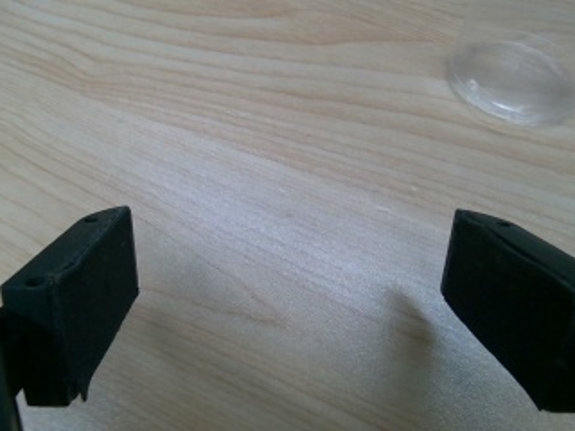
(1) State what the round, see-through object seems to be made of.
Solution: Clear plastic or glass
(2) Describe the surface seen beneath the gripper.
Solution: A light surface with wood grain
(3) I want to know how far the spot at pixel (563, 78) is from the camera.
Solution: 14.2 cm.
(4) how far away is the spot at pixel (459, 336) from the camera in this shot
Solution: 11.1 cm.
(5) Okay, the spot at pixel (173, 254) versus the spot located at (189, 108): which one's closer to the camera?
Solution: The spot at pixel (173, 254).
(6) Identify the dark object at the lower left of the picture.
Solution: It is one of the robot gripper's black fingers.
